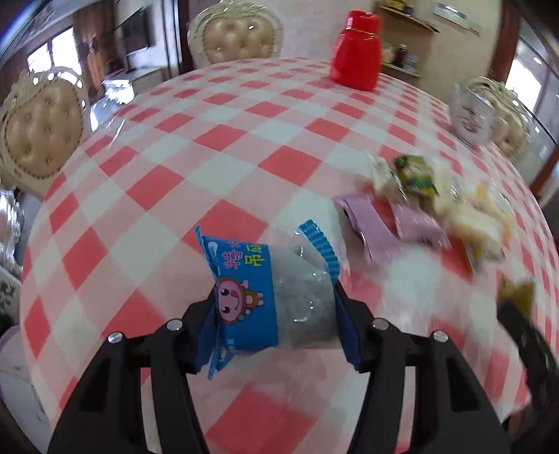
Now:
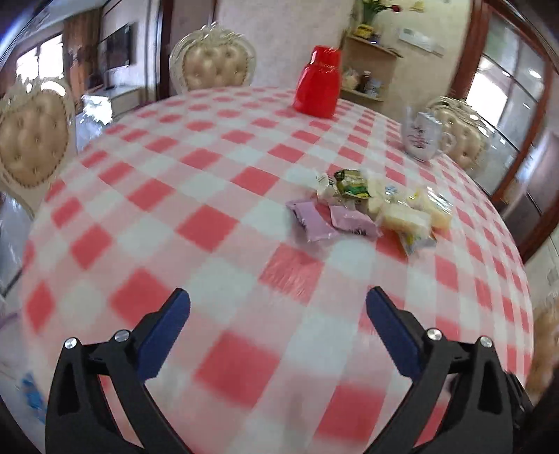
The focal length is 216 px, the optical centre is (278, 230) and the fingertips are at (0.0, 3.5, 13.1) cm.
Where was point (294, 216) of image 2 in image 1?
[345, 218]
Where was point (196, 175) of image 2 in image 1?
[215, 157]
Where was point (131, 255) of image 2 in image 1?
[125, 273]
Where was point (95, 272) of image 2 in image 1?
[87, 291]
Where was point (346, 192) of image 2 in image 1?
[410, 187]
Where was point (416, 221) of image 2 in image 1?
[487, 229]
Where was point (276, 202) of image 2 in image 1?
[319, 196]
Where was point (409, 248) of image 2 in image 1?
[476, 263]
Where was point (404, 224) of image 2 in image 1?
[474, 233]
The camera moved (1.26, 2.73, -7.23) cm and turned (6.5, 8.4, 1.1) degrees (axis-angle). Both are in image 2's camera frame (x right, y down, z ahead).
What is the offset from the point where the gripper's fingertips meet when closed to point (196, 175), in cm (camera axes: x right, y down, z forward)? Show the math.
Match in image 1: (215, 157)
Lens distortion: too large to triangulate
Estimated depth ≈ 30.4 cm
Right of the camera ≈ -12.4 cm
Down from the camera ≈ -8.4 cm
From the fingertips = (right, down, depth) − fingertips = (-12.4, -8.4, 30.4) − (0.0, 3.5, 13.1) = (-12.4, -11.9, 17.3) cm
Would closing now pinch that exact spot? no
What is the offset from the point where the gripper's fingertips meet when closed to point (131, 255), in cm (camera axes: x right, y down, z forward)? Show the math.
Match in image 1: (125, 273)
Lens distortion: noticeable, but triangulation still works here
With the camera's turn undone = (125, 273) rotated by (-6.5, -8.4, -1.1) degrees = (66, 311)
Disparity in x = 66 − 131 = -65 px
Pixels from centre = 66 − 278 = -212 px
Depth = (focal length × move right − pixels from centre × move ahead) / disparity = (216 × 1.26 − (-212) × (-7.23)) / (-65) = (272.16 − 1532.76) / (-65) = -1260.6 / (-65) = 19.4 cm
Right of the camera ≈ -16.1 cm
Down from the camera ≈ 2.8 cm
From the fingertips = (right, down, depth) − fingertips = (-16.1, 2.8, 19.4) − (0.0, 3.5, 13.1) = (-16.1, -0.7, 6.3) cm
Would closing now pinch that exact spot? no
